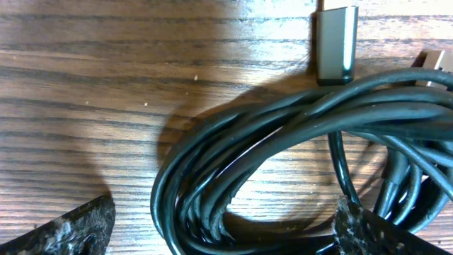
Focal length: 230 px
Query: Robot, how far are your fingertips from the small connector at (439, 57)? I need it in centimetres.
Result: It measures 9.6 centimetres.
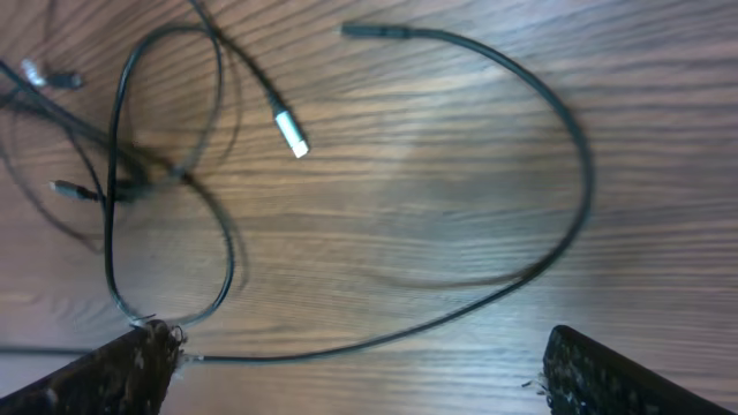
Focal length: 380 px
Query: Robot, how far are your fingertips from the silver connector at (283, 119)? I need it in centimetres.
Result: It measures 17.2 centimetres.
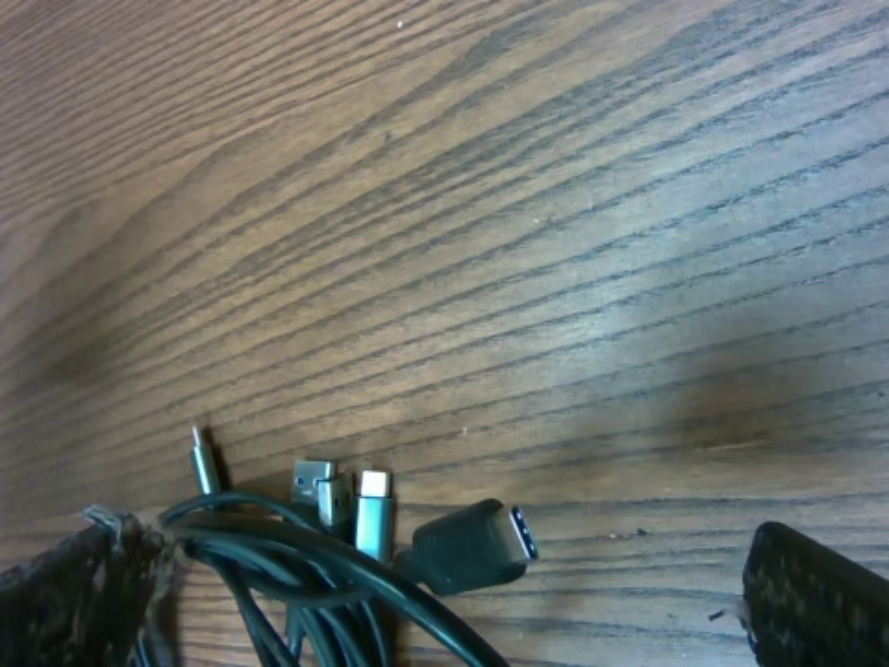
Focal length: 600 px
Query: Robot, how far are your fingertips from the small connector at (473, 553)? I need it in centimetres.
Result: It measures 0.3 centimetres.
